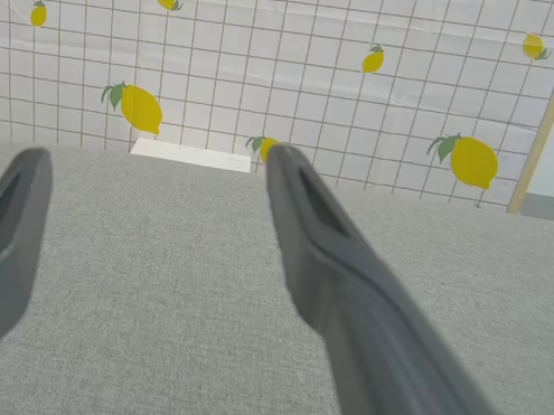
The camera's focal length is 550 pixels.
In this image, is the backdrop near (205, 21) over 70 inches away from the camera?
No.

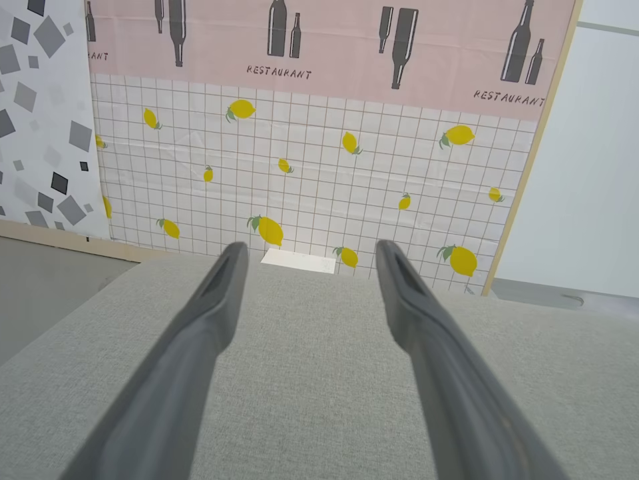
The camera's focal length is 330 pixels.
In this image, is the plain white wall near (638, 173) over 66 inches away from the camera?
No.

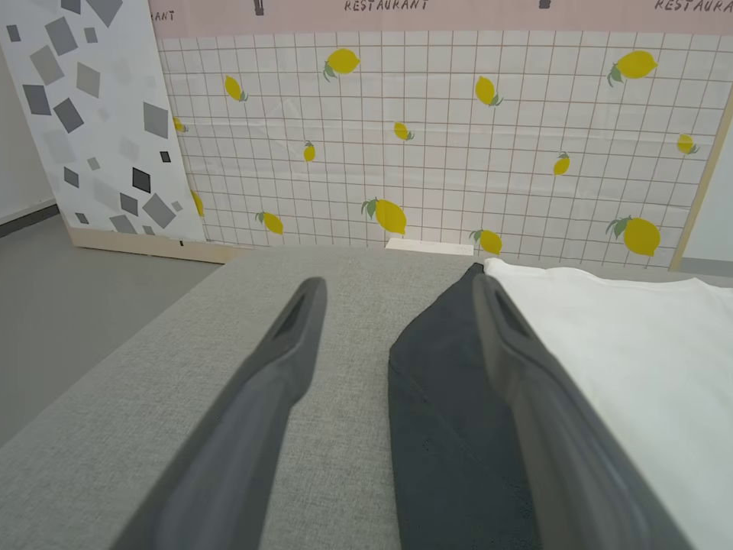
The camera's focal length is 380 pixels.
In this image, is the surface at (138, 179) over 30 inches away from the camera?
Yes.

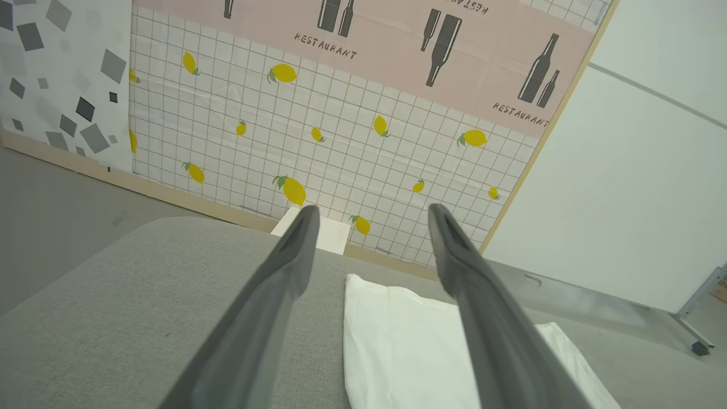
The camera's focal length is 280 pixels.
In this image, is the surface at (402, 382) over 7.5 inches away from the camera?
Yes.

